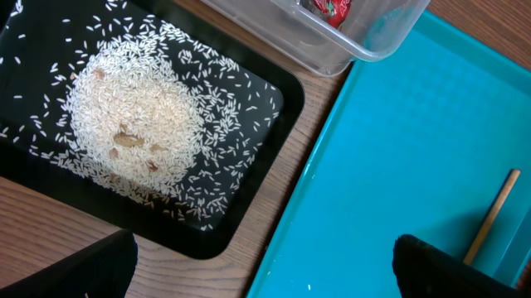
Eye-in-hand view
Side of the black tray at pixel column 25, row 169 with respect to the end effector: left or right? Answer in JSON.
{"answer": "left"}
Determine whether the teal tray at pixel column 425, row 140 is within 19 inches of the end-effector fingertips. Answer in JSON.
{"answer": true}
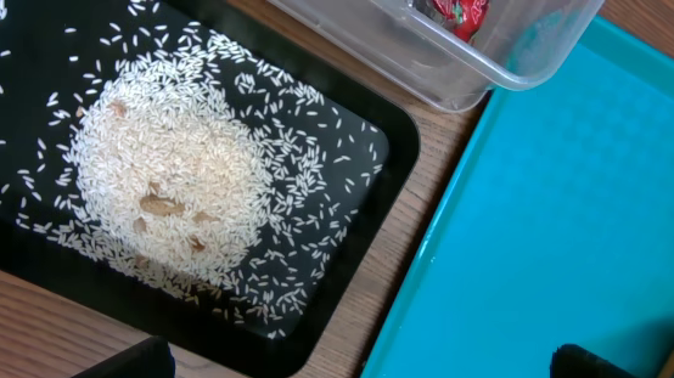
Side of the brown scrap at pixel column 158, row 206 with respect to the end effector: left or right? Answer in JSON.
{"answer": "left"}
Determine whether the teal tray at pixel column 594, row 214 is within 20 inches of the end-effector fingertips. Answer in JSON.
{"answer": true}
